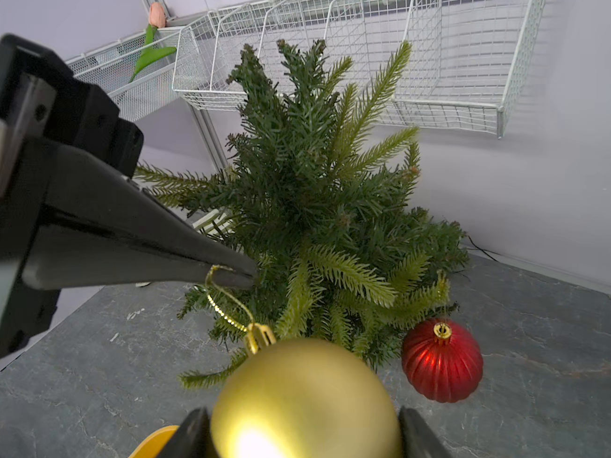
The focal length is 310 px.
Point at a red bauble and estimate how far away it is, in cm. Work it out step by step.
Location: (440, 349)
Edges: (439, 401), (445, 320)
Size in the image = √((445 - 439)² + (401 - 320)²) = 81 px
Real size ≈ 5.4 cm
Distance from the camera = focal length · real size / size in the image = 310 · 5.4 / 81 = 20.7 cm
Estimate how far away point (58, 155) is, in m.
0.087
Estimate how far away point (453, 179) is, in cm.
53.1
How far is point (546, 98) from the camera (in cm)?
38.0
